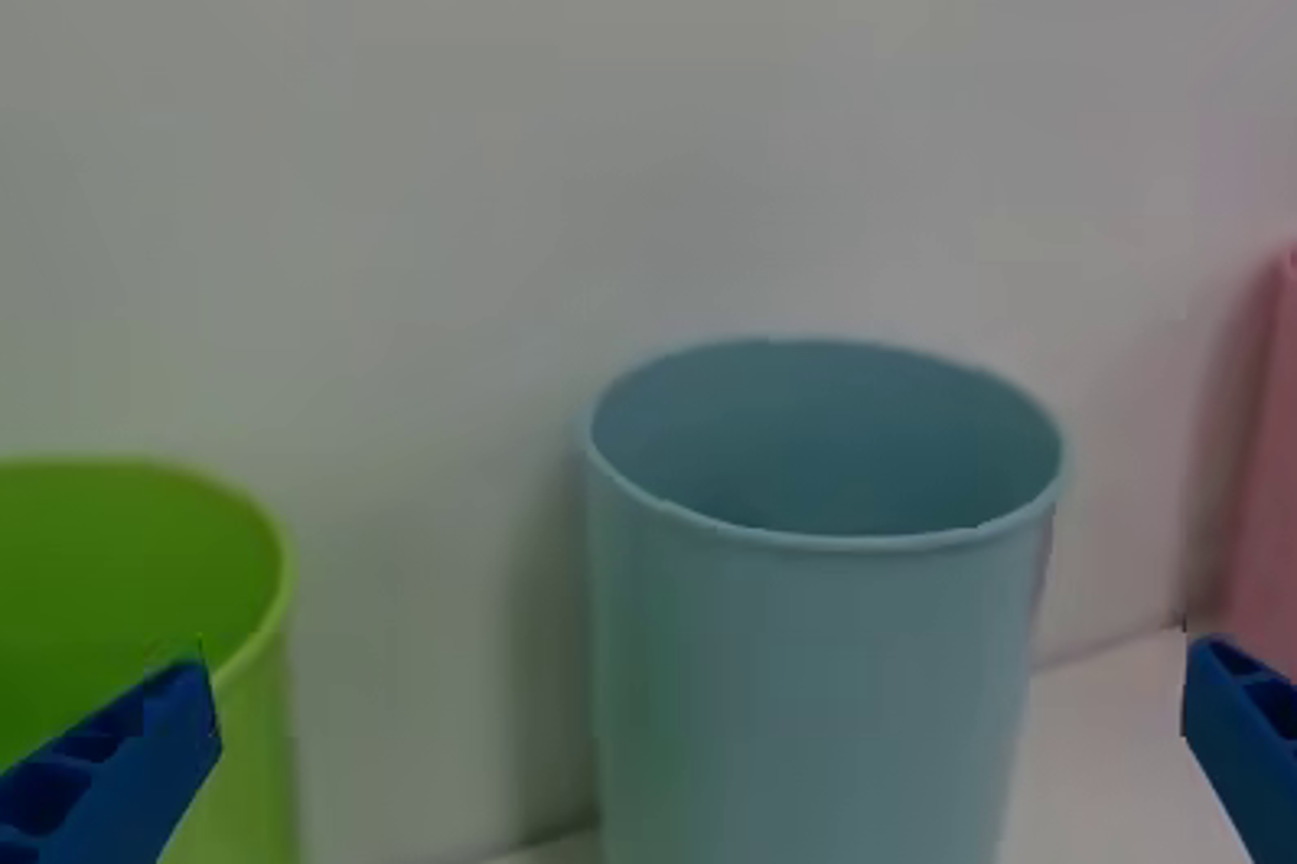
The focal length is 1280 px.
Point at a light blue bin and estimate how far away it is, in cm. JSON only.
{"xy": [813, 627], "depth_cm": 37.5}
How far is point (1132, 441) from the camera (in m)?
0.656
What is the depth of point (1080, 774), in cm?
61.2
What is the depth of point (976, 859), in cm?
44.5
